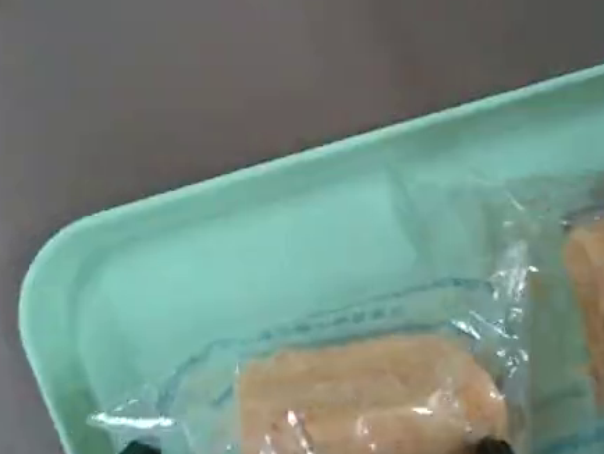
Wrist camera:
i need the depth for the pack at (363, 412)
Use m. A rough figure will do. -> 0.13m
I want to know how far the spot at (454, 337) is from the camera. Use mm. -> 153mm
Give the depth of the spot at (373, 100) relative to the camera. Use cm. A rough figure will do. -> 18cm
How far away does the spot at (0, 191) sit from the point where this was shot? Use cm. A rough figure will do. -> 18cm
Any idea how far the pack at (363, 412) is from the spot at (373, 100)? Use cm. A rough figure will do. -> 10cm
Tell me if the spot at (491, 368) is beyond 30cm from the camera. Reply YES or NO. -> NO
